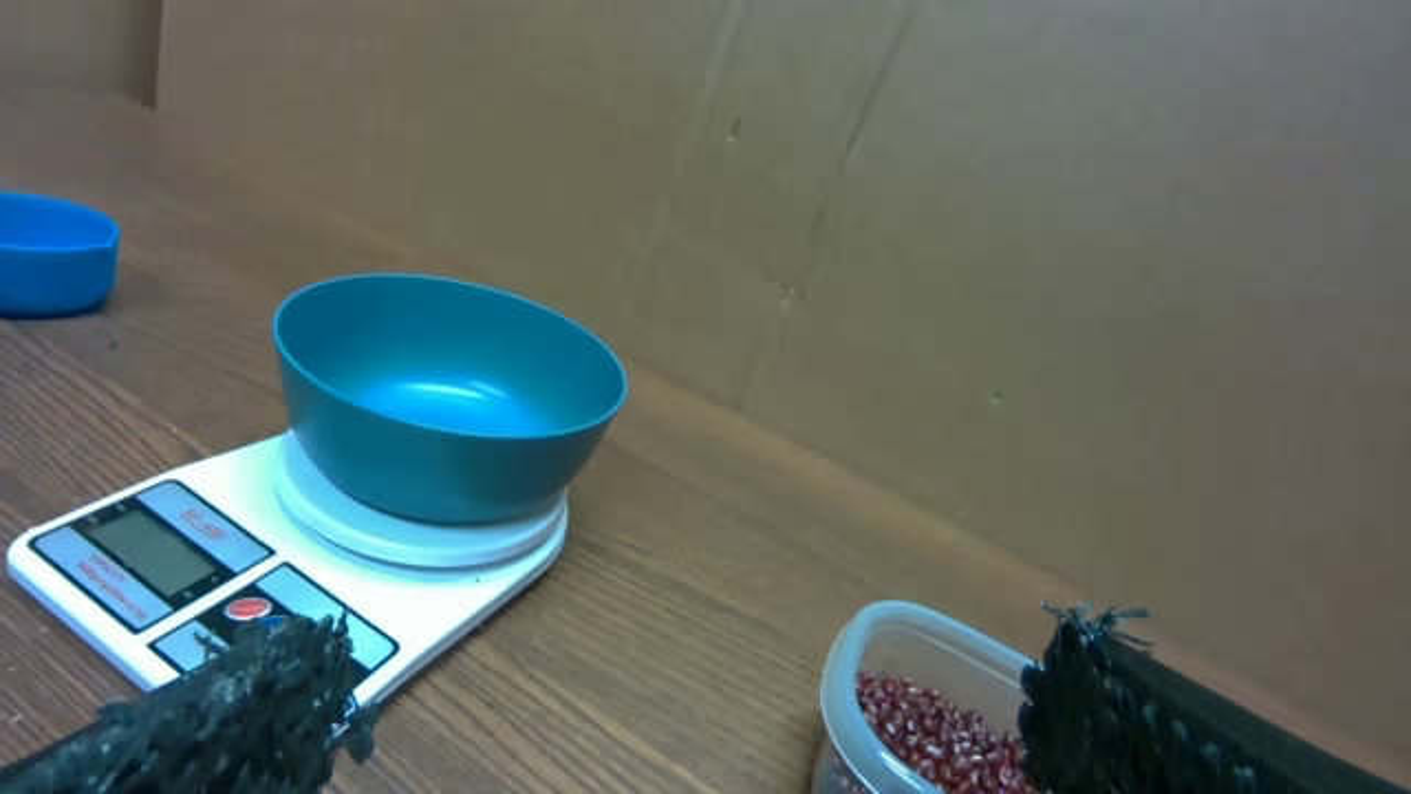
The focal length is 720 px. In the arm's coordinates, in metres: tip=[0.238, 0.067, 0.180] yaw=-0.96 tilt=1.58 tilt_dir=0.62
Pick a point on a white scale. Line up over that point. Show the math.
White scale: at (232, 543)
Going straight down, the gripper lands: below the image
Offset right in the image ≈ -0.149 m
Offset up in the image ≈ 0.174 m
Image right, in the arm's axes = (cos(yaw), sin(yaw)) = (cos(-0.96), sin(-0.96)) = (0.574, -0.819)
Image up, in the arm's axes = (-sin(yaw), cos(yaw)) = (0.819, 0.574)
Move = offset right × image right + offset up × image up = -0.149 × (0.574, -0.819) + 0.174 × (0.819, 0.574) = (0.057, 0.222) m
New position = tip + move = (0.238, 0.067) + (0.057, 0.222) = (0.295, 0.289) m
Length of the move = √(0.057² + 0.222²) = 0.229 m
Lined up before the move (within 0.02 m)? 0.229 ≥ 0.02, so no
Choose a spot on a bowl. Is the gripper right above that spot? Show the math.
Bowl: at (457, 389)
Going straight down, the gripper lands: below the image
Offset right in the image ≈ -0.102 m
Offset up in the image ≈ 0.312 m
Image right, in the arm's axes = (cos(yaw), sin(yaw)) = (cos(-0.96), sin(-0.96)) = (0.574, -0.819)
Image up, in the arm's axes = (-sin(yaw), cos(yaw)) = (0.819, 0.574)
Move = offset right × image right + offset up × image up = -0.102 × (0.574, -0.819) + 0.312 × (0.819, 0.574) = (0.197, 0.263) m
New position = tip + move = (0.238, 0.067) + (0.197, 0.263) = (0.435, 0.330) m
Length of the move = √(0.197² + 0.263²) = 0.329 m
Lined up (within 0.02 m)? 0.329 ≥ 0.02, so no
